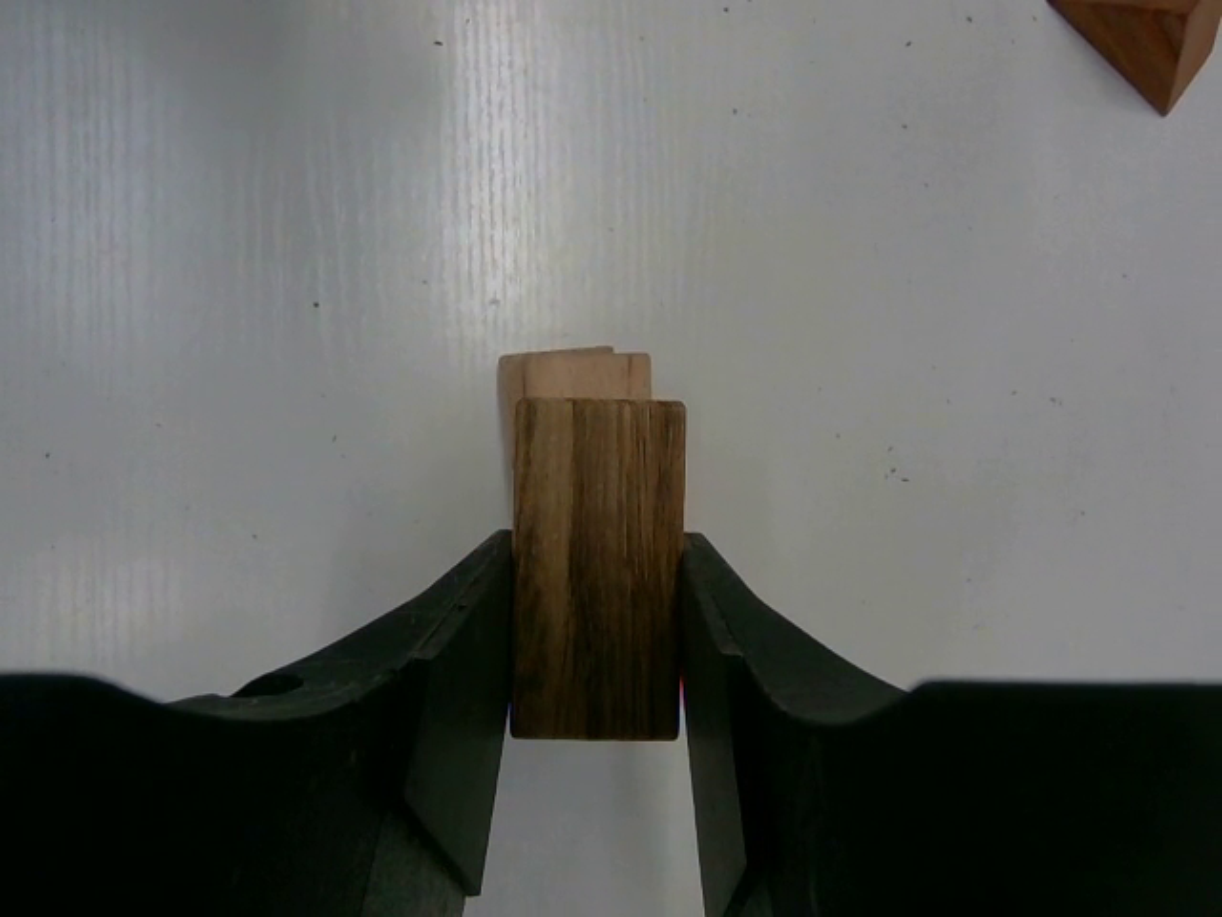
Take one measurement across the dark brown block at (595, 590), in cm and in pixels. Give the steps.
Real size ≈ 5.8 cm
Edge pixels: (592, 738), (601, 402)
Apparent size = √((601 − 592)² + (738 − 402)²) = 336 px
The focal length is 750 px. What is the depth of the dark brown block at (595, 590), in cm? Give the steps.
Depth = focal length × real size / apparent size = 750 × 5.8 / 336 = 12.9 cm
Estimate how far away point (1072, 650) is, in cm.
25.9
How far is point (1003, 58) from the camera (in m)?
0.24
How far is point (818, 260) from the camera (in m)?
0.23
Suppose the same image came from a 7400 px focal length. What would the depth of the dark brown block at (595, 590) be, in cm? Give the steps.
Depth = focal length × real size / apparent size = 7400 × 5.8 / 336 = 127.7 cm
